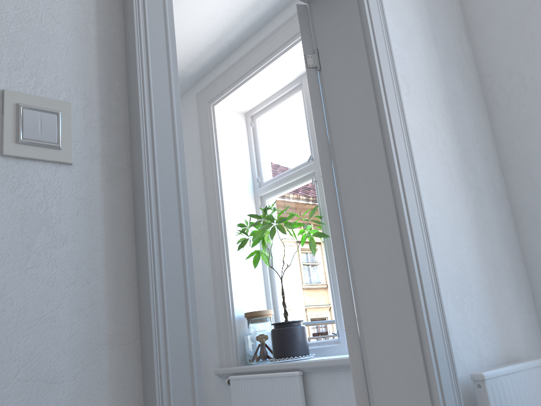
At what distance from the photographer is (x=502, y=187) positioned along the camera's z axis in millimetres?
2151

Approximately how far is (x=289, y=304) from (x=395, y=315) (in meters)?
2.15

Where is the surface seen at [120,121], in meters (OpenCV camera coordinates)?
(-0.31, -0.17, 1.10)

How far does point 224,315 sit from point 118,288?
8.83 ft

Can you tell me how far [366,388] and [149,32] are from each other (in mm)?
1201

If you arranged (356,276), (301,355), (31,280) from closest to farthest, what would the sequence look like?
(31,280) < (356,276) < (301,355)

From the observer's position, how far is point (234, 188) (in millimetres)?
3877

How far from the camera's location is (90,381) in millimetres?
910

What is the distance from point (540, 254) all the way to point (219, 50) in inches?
101

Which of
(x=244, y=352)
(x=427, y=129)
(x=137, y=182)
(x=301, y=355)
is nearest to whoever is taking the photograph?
(x=137, y=182)

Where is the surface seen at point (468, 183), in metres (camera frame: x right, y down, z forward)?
(0.75, -0.07, 1.98)

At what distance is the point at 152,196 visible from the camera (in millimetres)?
1038

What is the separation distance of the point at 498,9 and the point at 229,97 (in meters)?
2.06

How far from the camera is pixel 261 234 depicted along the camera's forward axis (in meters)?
3.48

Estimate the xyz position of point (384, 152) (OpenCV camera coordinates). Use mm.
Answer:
(356, -156, 1645)

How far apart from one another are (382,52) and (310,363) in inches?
70.3

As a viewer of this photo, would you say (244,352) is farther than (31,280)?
Yes

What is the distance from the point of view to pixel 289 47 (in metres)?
3.35

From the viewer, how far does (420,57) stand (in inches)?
79.4

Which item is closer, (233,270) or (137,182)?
(137,182)

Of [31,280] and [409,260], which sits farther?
[409,260]

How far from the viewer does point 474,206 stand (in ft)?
6.43

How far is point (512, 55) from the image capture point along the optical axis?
2203 mm
